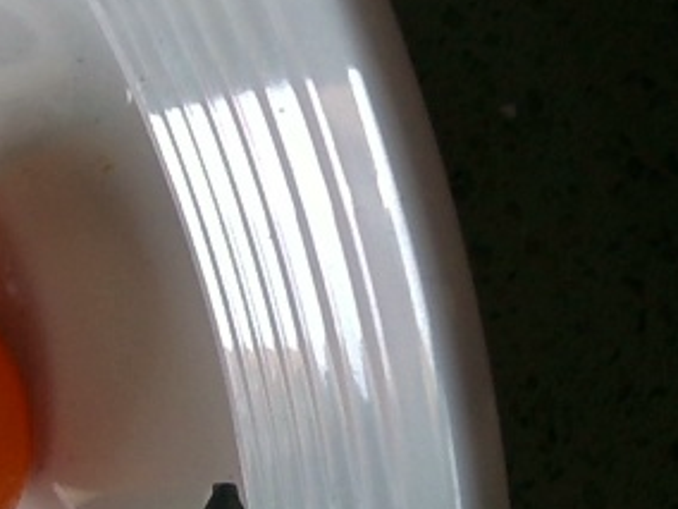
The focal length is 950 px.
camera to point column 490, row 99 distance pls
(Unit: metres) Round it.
Estimated at 0.12 m.
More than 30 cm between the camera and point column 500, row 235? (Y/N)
N
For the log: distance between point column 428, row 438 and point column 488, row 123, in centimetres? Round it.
It's about 7 cm.
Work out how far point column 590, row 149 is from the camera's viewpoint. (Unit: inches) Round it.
Roughly 5 in.
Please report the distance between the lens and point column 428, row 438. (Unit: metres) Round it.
The camera is 0.06 m from point column 428, row 438.
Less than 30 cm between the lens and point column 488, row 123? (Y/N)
Y
